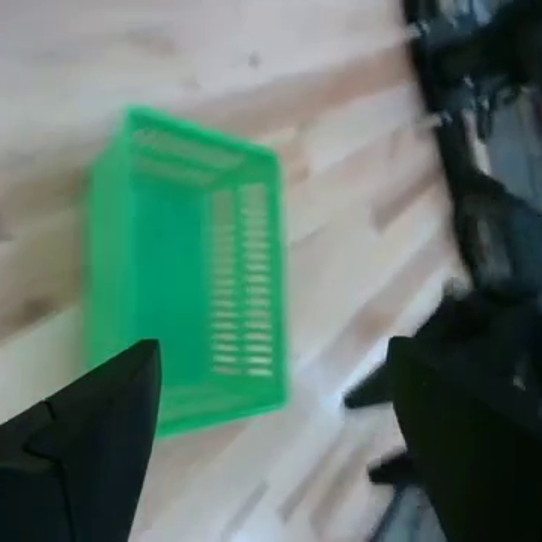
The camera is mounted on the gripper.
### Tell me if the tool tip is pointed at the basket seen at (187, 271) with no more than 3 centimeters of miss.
no

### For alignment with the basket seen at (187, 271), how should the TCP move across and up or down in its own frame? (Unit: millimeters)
To center the basket seen at (187, 271) on the tool axis, the gripper moves 37 millimeters to the left and 46 millimeters down.

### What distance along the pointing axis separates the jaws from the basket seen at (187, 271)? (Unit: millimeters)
Depth-wise, along the approach, the basket seen at (187, 271) lies in front of the fingers by 189 millimeters.

